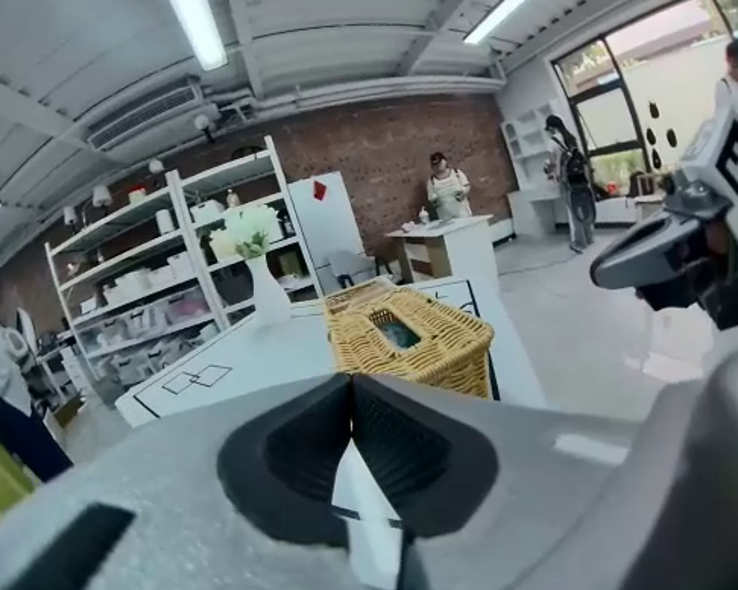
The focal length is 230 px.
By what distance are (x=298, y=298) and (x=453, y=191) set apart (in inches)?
91.88

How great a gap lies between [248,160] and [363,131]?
1.62m

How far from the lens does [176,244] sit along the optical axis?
2.04 metres

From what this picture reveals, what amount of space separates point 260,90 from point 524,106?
3.99 metres

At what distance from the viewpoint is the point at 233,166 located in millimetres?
1675

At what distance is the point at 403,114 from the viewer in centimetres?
260.2

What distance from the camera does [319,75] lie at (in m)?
2.01

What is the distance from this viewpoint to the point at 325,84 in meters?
2.25

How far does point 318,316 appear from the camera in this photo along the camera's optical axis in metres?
0.61

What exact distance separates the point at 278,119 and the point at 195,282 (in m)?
2.18

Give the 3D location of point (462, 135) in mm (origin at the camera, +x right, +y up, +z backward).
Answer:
(1509, 2426, -2930)

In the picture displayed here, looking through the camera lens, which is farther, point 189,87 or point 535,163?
point 535,163

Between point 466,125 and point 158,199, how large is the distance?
428.3cm

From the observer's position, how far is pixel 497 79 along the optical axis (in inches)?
95.85

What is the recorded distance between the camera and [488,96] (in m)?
2.90

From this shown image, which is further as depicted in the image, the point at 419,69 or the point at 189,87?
the point at 419,69

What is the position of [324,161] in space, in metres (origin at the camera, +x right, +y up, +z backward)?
(-0.539, 1.636, -2.473)

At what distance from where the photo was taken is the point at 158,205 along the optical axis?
1.70m

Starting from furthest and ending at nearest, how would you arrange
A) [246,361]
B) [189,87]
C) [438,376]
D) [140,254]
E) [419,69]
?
1. [419,69]
2. [140,254]
3. [189,87]
4. [246,361]
5. [438,376]

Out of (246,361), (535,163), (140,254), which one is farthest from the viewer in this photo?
(535,163)

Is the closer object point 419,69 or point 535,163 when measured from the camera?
point 419,69

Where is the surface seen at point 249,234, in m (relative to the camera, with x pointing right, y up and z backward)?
(-0.292, 0.144, -0.503)

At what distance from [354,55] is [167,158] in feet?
8.61
